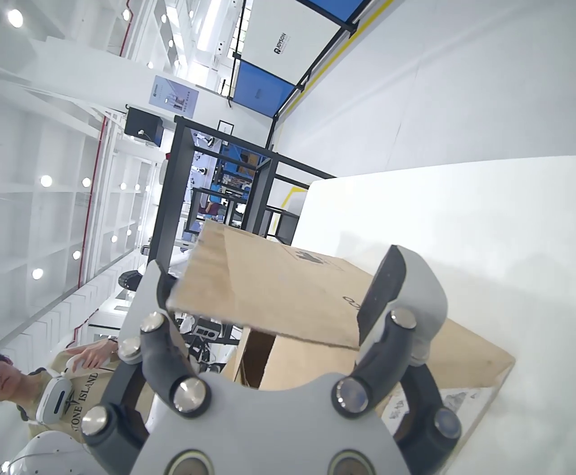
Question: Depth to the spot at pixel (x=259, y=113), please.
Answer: 355.7 centimeters

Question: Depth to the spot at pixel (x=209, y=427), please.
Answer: 5.4 centimeters

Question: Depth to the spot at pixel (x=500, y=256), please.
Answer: 20.1 centimeters

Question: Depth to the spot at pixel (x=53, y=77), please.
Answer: 275.5 centimeters

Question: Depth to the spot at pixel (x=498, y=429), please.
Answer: 16.5 centimeters

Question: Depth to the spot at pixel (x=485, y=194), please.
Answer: 22.5 centimeters

